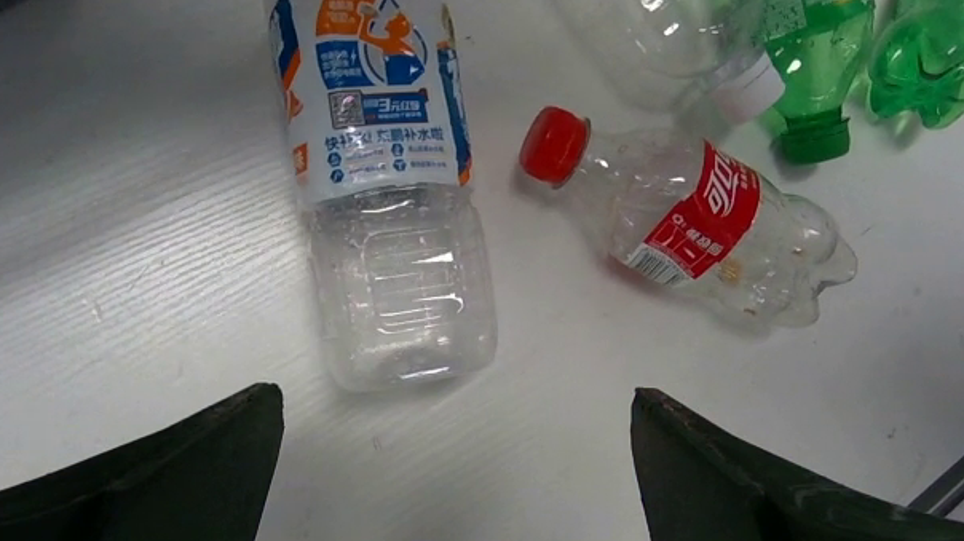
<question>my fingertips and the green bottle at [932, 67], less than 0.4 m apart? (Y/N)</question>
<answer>Y.</answer>
